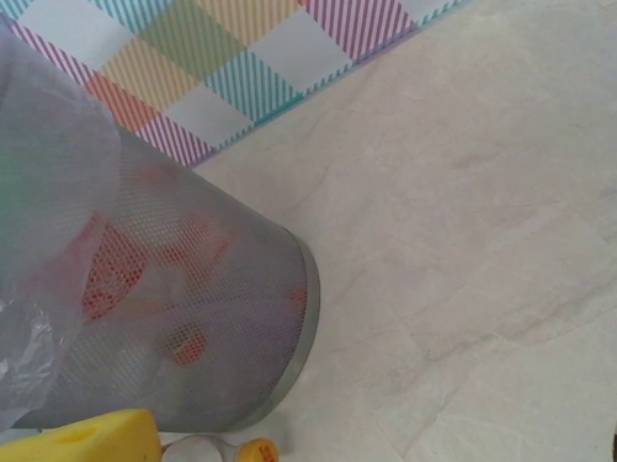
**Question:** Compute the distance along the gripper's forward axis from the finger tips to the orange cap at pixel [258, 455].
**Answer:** Roughly 192 millimetres

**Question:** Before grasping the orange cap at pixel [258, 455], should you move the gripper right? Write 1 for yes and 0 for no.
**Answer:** 0

